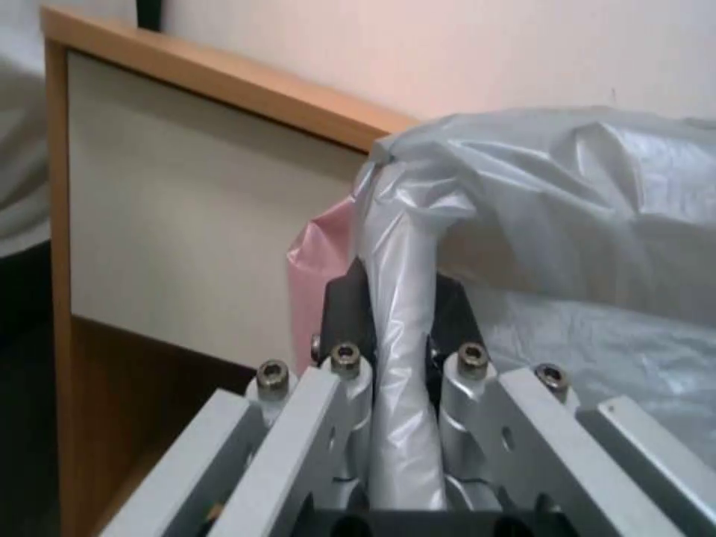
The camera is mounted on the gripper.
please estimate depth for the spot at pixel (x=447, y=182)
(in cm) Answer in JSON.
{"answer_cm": 12.3}

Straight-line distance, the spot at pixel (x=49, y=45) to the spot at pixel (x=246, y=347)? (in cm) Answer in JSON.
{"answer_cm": 19.7}

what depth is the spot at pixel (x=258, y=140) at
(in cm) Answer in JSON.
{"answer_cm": 24.0}

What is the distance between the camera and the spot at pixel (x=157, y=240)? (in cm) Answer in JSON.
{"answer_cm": 26.4}

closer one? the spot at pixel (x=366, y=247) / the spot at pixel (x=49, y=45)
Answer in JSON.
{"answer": "spot at pixel (x=366, y=247)"}

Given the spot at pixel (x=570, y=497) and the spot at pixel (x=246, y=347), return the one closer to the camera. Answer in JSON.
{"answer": "spot at pixel (x=570, y=497)"}

